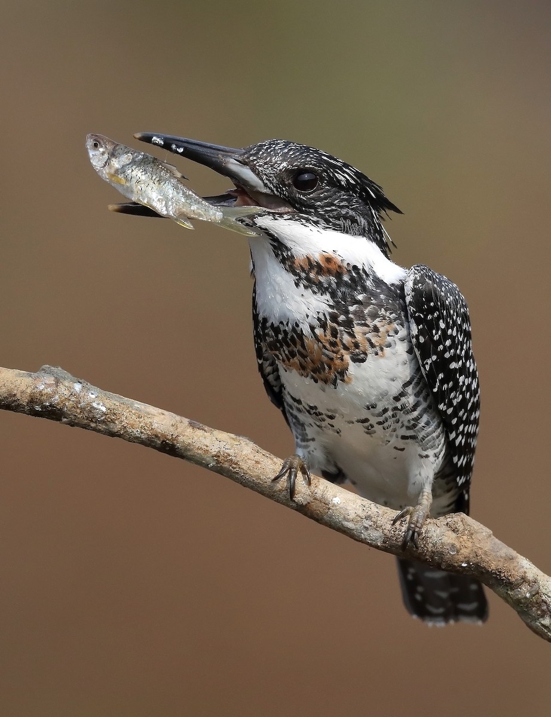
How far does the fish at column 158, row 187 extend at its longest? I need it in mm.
about 92mm
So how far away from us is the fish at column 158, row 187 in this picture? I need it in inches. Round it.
about 21in
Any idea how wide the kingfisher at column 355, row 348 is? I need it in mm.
about 119mm
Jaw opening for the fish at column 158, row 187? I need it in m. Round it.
about 0.03m
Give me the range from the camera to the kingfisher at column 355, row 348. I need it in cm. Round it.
about 59cm
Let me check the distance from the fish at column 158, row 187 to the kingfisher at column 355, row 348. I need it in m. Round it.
about 0.14m
